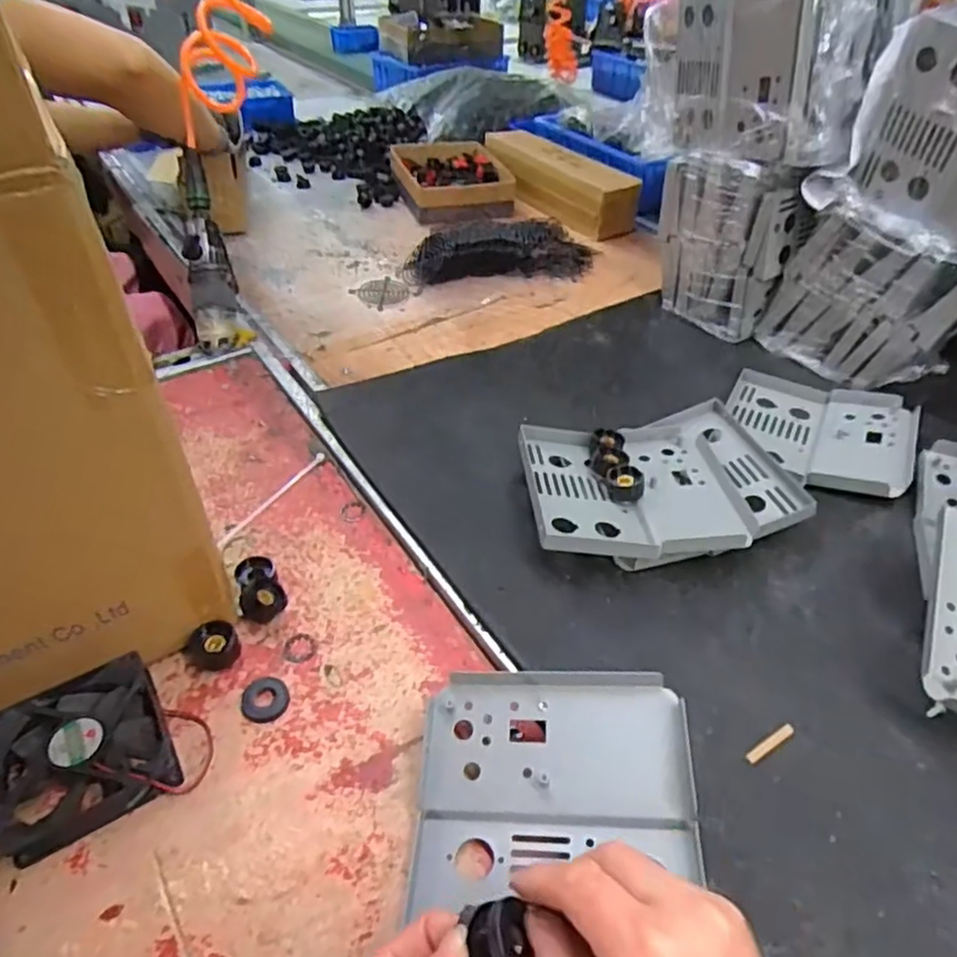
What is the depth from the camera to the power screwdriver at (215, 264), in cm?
73.5
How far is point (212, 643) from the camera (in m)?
0.449
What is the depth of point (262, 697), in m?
0.441
